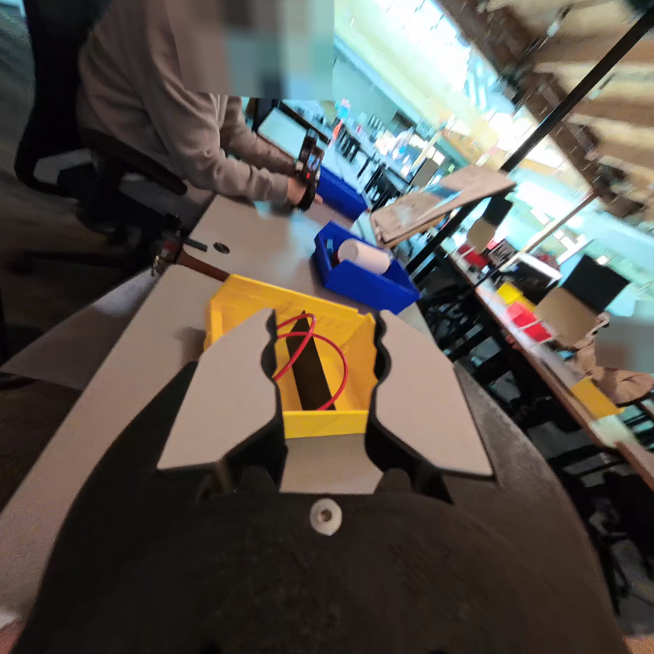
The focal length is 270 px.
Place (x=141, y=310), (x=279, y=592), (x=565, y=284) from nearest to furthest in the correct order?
(x=279, y=592)
(x=141, y=310)
(x=565, y=284)

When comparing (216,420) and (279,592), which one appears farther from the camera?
(216,420)

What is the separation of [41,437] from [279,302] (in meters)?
0.880

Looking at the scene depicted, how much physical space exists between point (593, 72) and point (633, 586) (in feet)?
10.201

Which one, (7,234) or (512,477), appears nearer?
(512,477)

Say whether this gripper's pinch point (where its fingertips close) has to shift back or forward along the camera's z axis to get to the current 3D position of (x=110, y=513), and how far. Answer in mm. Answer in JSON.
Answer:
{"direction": "back", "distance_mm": 92}

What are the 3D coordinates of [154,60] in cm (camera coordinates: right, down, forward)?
(-35.7, -55.2, 56.7)

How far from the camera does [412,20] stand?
174.38 inches

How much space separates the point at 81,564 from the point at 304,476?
0.353m

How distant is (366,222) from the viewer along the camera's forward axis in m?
1.447

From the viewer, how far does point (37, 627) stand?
4.1 cm

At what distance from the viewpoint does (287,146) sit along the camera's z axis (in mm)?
1598

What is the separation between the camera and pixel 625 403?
5.717 ft

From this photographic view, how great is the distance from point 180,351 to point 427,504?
40.0 cm

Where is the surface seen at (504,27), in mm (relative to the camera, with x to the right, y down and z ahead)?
(2807, -4734, 4336)

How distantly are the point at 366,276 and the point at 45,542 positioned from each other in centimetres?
65.4

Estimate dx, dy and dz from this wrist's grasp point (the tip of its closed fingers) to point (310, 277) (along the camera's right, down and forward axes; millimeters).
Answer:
(-43, -123, 580)

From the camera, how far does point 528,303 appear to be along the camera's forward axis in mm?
2186

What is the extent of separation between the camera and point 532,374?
5.526 ft

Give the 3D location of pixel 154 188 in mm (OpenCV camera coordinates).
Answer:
(-498, -400, 790)

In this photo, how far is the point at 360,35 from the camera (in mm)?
4583

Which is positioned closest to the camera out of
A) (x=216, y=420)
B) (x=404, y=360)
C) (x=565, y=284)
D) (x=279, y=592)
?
(x=279, y=592)

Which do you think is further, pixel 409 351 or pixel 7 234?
pixel 7 234

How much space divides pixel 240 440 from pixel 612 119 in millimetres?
6808

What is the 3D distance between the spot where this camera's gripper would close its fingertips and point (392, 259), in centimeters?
87.2

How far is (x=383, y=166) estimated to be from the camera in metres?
4.402

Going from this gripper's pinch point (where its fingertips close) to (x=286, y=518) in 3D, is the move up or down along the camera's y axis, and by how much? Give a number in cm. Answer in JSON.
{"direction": "down", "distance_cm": 4.2}
